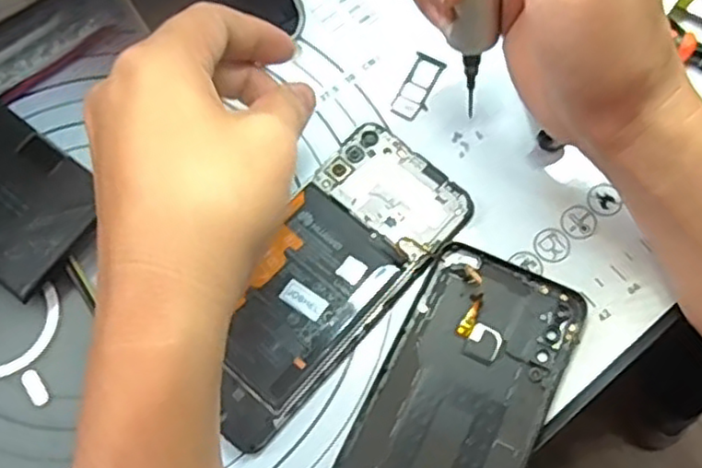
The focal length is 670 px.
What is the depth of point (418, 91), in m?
0.34
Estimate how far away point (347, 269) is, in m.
0.30
